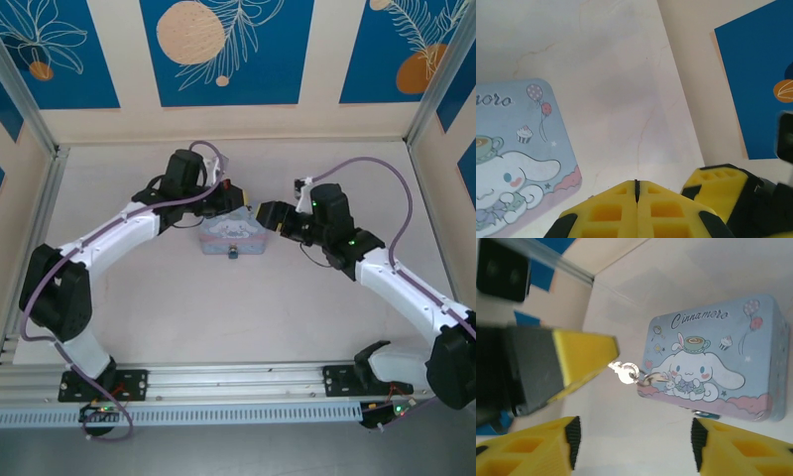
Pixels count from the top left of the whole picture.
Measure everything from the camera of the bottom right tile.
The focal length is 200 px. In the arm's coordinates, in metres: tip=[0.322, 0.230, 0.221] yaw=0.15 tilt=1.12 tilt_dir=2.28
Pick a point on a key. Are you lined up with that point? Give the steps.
Key: pixel (624, 372)
Spot straight below the gripper: (769, 435)
Offset right in the image ≈ -0.024 m
Offset up in the image ≈ 0.036 m
Image right, in the arm's axes = (cos(yaw), sin(yaw)) = (cos(0.15), sin(0.15)) = (0.989, 0.149)
Image up, in the arm's axes = (-sin(yaw), cos(yaw)) = (-0.149, 0.989)
Move = offset right × image right + offset up × image up = -0.024 × (0.989, 0.149) + 0.036 × (-0.149, 0.989) = (-0.029, 0.032) m
New position = tip + move = (0.322, 0.230) + (-0.029, 0.032) = (0.293, 0.262) m
Distance to move = √((-0.029)² + 0.032²) = 0.043 m
Lined up (within 0.02 m)? 0.043 ≥ 0.02, so no
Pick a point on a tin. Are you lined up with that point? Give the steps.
Tin: pixel (713, 367)
Spot straight below the gripper: (769, 435)
Offset right in the image ≈ -0.019 m
Offset up in the image ≈ 0.070 m
Image right, in the arm's axes = (cos(yaw), sin(yaw)) = (cos(0.15), sin(0.15)) = (0.989, 0.149)
Image up, in the arm's axes = (-sin(yaw), cos(yaw)) = (-0.149, 0.989)
Move = offset right × image right + offset up × image up = -0.019 × (0.989, 0.149) + 0.070 × (-0.149, 0.989) = (-0.029, 0.066) m
New position = tip + move = (0.322, 0.230) + (-0.029, 0.066) = (0.293, 0.296) m
Distance to move = √((-0.029)² + 0.066²) = 0.072 m
Lined up (within 0.02 m)? 0.072 ≥ 0.02, so no
